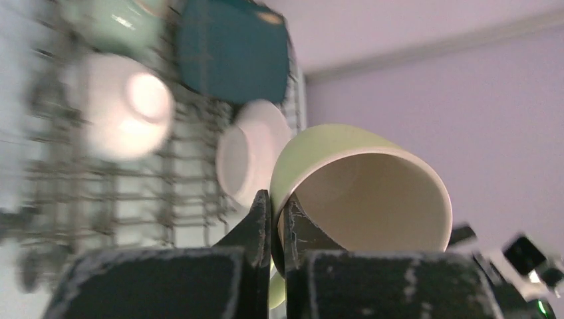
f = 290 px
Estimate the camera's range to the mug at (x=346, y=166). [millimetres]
176 millimetres
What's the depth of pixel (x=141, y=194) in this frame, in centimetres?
36 centimetres
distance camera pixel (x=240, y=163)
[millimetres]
381 millimetres
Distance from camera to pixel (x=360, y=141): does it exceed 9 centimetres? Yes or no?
yes
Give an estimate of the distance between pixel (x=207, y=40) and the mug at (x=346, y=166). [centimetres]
34 centimetres
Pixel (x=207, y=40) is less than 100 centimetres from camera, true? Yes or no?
yes
